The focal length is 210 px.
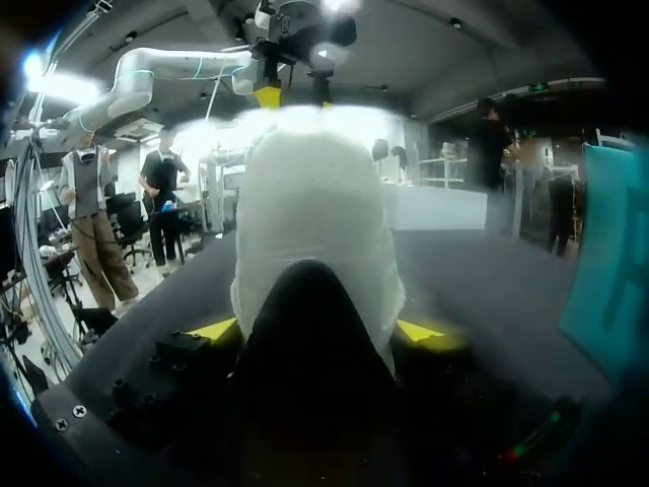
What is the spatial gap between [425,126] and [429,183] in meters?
1.494

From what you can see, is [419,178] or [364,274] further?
[419,178]

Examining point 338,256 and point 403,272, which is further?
point 403,272

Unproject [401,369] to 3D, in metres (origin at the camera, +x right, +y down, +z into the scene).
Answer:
(0.039, 0.058, 0.083)

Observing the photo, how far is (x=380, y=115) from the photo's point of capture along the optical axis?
4.110 m

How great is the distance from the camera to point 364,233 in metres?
0.078

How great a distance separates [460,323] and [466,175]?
3893mm

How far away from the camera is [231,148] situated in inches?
65.29

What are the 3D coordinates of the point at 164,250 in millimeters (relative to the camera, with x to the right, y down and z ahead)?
(-1947, 47, 2232)

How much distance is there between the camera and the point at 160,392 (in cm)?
4.2

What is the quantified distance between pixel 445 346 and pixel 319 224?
0.068 meters

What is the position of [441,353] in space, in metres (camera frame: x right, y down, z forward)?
(0.046, 0.040, 0.062)

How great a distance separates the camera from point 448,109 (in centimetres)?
312.0

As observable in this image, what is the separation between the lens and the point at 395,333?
9.4cm

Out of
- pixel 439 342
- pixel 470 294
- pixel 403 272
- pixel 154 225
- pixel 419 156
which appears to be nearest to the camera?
pixel 439 342

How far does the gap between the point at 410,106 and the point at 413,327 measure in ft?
18.085

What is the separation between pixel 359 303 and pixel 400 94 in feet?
17.862

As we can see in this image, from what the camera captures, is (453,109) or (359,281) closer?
(359,281)

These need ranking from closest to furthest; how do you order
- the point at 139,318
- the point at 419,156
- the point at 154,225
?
the point at 139,318 < the point at 154,225 < the point at 419,156

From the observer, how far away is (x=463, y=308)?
0.150 m

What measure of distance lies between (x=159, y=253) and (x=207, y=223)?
0.843 metres

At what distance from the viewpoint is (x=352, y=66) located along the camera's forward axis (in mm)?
2907

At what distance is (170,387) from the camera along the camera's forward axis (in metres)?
0.046
